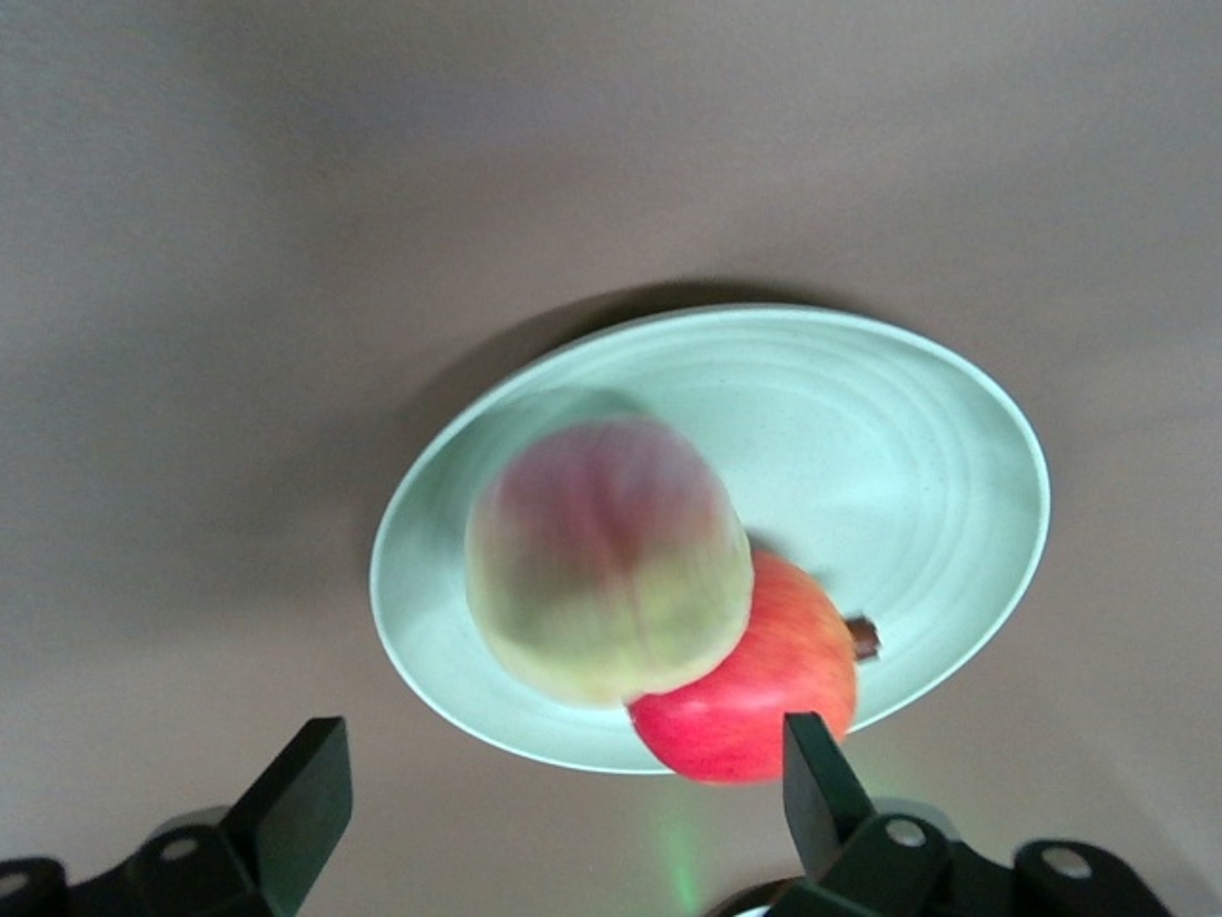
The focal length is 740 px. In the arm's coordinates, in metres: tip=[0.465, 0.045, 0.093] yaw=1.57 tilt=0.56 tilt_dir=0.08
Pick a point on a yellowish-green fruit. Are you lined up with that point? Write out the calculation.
Yellowish-green fruit: pixel (608, 564)
Where the gripper would land: (565, 626)
Offset right in the picture ~ 0.011 m
Offset up in the picture ~ 0.011 m
Picture right, in the arm's axes = (cos(yaw), sin(yaw)) = (cos(1.57), sin(1.57)) = (0.001, 1.000)
Picture up, in the arm's axes = (-sin(yaw), cos(yaw)) = (-1.000, 0.001)
Move = offset right * picture right + offset up * picture up = 0.011 * (0.001, 1.000) + 0.011 * (-1.000, 0.001) = (-0.011, 0.011) m
Target = tip + move = (0.465, 0.045) + (-0.011, 0.011) = (0.454, 0.056) m
Length of the move = sqrt((-0.011)**2 + 0.011**2) = 0.016 m
Lined up (within 0.02 m)? 0.016 < 0.02, so yes
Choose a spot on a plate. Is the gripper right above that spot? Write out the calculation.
Plate: pixel (898, 459)
Where the gripper would land: (565, 626)
Offset right in the picture ~ 0.111 m
Offset up in the picture ~ -0.005 m, ignoring height (the point only appears above the landing spot because of the viewpoint)
Picture right, in the arm's axes = (cos(yaw), sin(yaw)) = (cos(1.57), sin(1.57)) = (0.001, 1.000)
Picture up, in the arm's axes = (-sin(yaw), cos(yaw)) = (-1.000, 0.001)
Move = offset right * picture right + offset up * picture up = 0.111 * (0.001, 1.000) + (-0.005) * (-1.000, 0.001) = (0.005, 0.111) m
Target = tip + move = (0.465, 0.045) + (0.005, 0.111) = (0.470, 0.156) m
Length of the move = sqrt(0.005**2 + 0.111**2) = 0.111 m
Lined up (within 0.02 m)? 0.111 >= 0.02, so no
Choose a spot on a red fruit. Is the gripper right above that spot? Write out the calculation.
Red fruit: pixel (764, 679)
Where the gripper would land: (565, 626)
Offset right in the picture ~ 0.057 m
Offset up in the picture ~ -0.041 m
Picture right, in the arm's axes = (cos(yaw), sin(yaw)) = (cos(1.57), sin(1.57)) = (0.001, 1.000)
Picture up, in the arm's axes = (-sin(yaw), cos(yaw)) = (-1.000, 0.001)
Move = offset right * picture right + offset up * picture up = 0.057 * (0.001, 1.000) + (-0.041) * (-1.000, 0.001) = (0.041, 0.057) m
Target = tip + move = (0.465, 0.045) + (0.041, 0.057) = (0.506, 0.102) m
Length of the move = sqrt(0.041**2 + 0.057**2) = 0.070 m
Lined up (within 0.02 m)? 0.070 >= 0.02, so no
